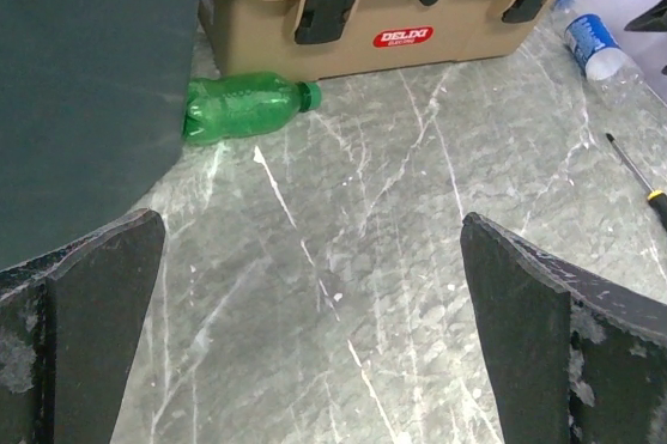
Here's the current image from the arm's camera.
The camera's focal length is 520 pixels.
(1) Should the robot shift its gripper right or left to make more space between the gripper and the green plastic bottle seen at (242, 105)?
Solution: Right.
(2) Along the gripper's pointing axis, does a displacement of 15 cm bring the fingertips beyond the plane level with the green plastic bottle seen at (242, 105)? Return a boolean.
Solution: False
